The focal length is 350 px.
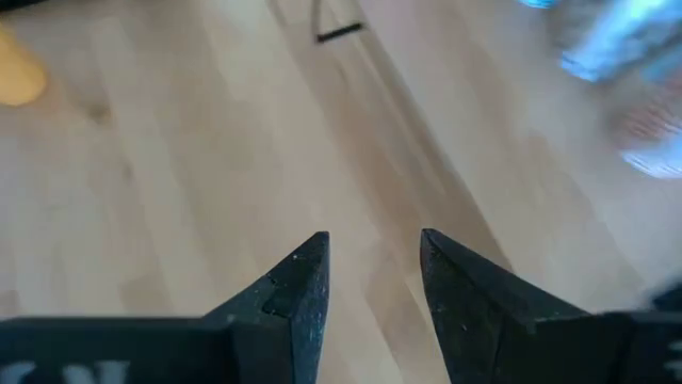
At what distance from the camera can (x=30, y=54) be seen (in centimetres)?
40.7

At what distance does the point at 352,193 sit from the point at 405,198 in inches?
2.45

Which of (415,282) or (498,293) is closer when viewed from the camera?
(498,293)

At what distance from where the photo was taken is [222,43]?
459mm

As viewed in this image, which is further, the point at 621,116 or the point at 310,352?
the point at 621,116

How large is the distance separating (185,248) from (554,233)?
0.35 meters

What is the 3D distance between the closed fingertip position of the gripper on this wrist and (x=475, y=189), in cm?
17.1

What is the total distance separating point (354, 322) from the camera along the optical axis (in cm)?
36.2

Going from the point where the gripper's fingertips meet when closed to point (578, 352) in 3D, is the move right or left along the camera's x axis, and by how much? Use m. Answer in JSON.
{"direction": "right", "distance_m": 0.020}

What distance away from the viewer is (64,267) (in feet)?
1.20

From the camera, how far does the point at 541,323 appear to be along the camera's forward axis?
0.175ft

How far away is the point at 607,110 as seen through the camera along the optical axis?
281 millimetres

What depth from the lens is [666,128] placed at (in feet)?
0.79

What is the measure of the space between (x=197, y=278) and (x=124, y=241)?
0.09m

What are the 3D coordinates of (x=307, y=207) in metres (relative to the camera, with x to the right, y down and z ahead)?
(-0.039, 0.018, 0.397)

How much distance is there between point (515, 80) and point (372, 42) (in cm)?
23.8

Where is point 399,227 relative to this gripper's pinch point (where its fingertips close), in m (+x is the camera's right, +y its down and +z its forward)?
(0.054, 0.022, 0.286)

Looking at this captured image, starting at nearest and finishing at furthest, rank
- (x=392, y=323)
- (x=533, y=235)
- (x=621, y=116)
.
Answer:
(x=533, y=235) < (x=621, y=116) < (x=392, y=323)

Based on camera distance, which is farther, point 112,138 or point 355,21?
point 355,21

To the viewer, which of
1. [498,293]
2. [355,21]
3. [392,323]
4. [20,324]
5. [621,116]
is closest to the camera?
[20,324]

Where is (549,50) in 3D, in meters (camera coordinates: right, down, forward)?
(0.178, -0.121, 0.296)

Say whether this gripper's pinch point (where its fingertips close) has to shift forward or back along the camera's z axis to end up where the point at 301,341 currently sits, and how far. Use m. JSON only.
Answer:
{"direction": "back", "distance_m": 0.043}

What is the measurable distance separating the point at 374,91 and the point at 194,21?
0.860 feet

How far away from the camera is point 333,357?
0.35m

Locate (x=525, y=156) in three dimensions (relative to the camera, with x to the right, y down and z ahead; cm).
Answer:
(14.0, -2.7, 26.4)

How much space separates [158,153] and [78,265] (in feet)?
0.48

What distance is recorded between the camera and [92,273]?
0.36m
